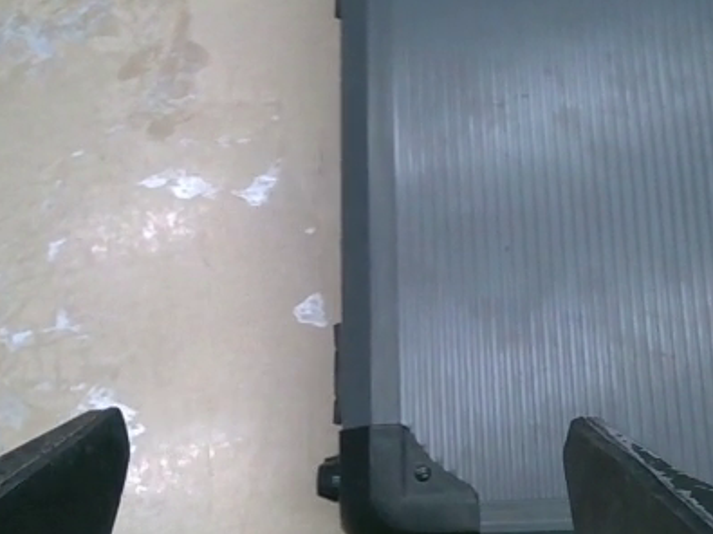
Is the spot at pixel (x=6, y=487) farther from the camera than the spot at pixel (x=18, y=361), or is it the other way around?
the spot at pixel (x=18, y=361)

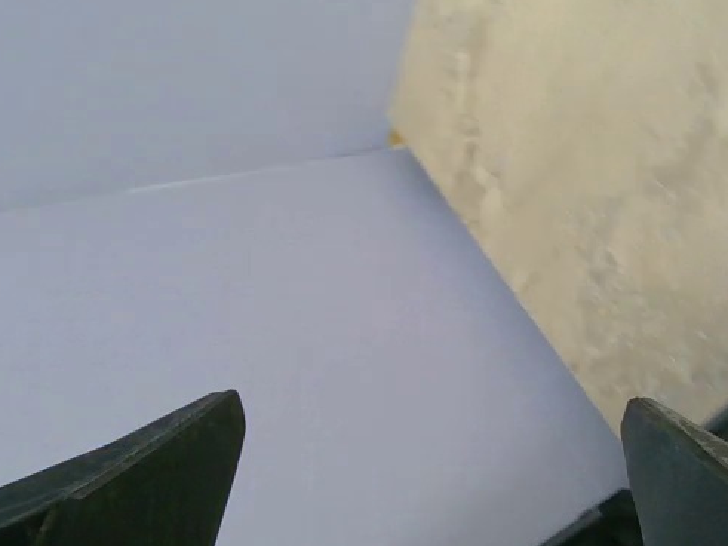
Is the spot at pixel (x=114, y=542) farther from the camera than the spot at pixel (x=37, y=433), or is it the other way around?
the spot at pixel (x=37, y=433)

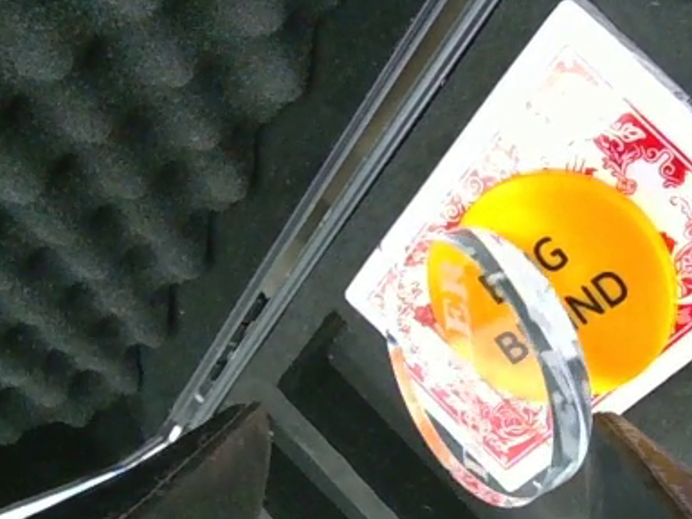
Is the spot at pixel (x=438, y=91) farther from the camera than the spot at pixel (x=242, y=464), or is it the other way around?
the spot at pixel (x=438, y=91)

